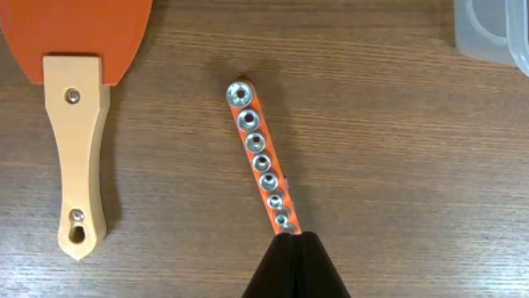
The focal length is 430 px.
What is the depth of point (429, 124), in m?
0.283
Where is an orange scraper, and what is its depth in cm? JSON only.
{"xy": [73, 12], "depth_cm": 25.9}
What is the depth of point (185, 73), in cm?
27.7
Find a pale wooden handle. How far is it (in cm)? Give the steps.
Location: (76, 89)
Endpoints: (74, 56), (86, 255)
Size in pixels = √((86 - 74)² + (255 - 56)²) = 199 px
True size ≈ 12.6 cm
Depth = focal length × true size / size in pixels = 430 × 12.6 / 199 = 27.2 cm
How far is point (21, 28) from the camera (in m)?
0.259
